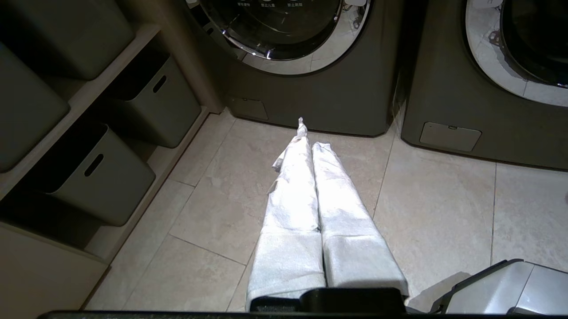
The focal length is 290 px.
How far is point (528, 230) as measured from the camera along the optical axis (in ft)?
2.726

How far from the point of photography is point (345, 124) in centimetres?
108.5

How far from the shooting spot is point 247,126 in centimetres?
130.8

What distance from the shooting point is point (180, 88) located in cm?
122.2

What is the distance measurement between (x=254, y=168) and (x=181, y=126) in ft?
1.276

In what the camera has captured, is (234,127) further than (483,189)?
Yes

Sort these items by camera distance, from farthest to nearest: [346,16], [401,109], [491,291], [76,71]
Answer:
[401,109], [76,71], [346,16], [491,291]

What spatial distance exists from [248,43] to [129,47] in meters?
0.437

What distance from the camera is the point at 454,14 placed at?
2.101 feet

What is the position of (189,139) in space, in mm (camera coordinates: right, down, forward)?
(-425, -103, 1323)

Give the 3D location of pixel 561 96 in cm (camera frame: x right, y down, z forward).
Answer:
(68.8, -16.0, 70.6)

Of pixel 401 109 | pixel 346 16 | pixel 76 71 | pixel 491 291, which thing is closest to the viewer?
pixel 491 291

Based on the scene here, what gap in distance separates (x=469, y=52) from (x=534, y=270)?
0.500 metres

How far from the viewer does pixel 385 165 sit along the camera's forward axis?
1.044 metres

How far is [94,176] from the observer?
938mm

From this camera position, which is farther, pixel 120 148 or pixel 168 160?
pixel 168 160

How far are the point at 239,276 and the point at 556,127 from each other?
1.020 metres

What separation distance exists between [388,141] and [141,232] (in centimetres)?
101.5

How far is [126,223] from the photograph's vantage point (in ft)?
3.646

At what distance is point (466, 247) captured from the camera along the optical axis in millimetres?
842

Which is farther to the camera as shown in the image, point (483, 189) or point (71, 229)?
point (71, 229)

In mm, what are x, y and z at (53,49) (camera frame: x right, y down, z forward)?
(-646, -318, 817)

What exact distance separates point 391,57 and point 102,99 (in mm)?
1022
